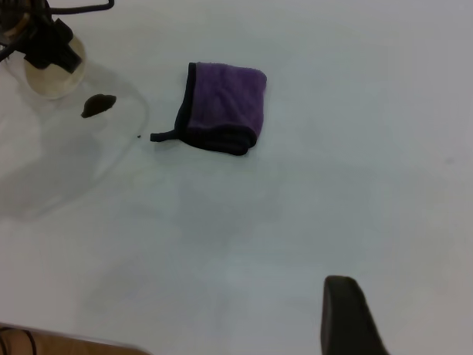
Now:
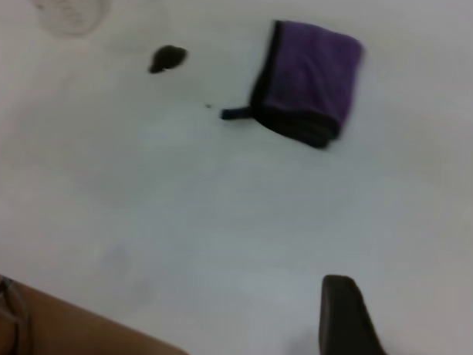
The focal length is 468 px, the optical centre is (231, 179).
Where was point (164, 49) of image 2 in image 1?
[95, 98]
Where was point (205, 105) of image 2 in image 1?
[137, 136]
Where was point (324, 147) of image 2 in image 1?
[245, 154]
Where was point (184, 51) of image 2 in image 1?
[114, 97]
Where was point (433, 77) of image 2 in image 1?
[324, 92]
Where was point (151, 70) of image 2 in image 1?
[85, 115]
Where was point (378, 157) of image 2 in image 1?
[291, 156]
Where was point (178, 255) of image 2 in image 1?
[125, 263]
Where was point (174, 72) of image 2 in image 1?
[106, 114]
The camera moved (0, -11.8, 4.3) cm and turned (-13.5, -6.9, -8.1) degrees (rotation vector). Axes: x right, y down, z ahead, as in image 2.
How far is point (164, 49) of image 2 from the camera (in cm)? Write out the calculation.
Same point in image 1: (95, 98)
Lens distortion: small
Without the rotation = (95, 98) rotated by (13.5, 6.9, 8.1) degrees = (168, -34)
Parallax in y = -34 − 49 = -83 px
Pixels from centre = -34 − 179 = -213 px
Depth = (focal length × move down − pixels from centre × move ahead) / parallax = (468 × (-11.8) − (-213) × 4.3) / (-83) = (-5522.4 − (-915.9)) / (-83) = -4606.5 / (-83) = 55.5 cm
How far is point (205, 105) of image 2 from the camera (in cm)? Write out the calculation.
Same point in image 1: (137, 136)
Lens distortion: small
Without the rotation = (137, 136) rotated by (13.5, 6.9, 8.1) degrees = (206, 12)
Parallax in y = 12 − 105 = -93 px
Pixels from centre = 12 − 179 = -167 px
Depth = (focal length × move down − pixels from centre × move ahead) / parallax = (468 × (-11.8) − (-167) × 4.3) / (-93) = (-5522.4 − (-718.1)) / (-93) = -4804.3 / (-93) = 51.7 cm
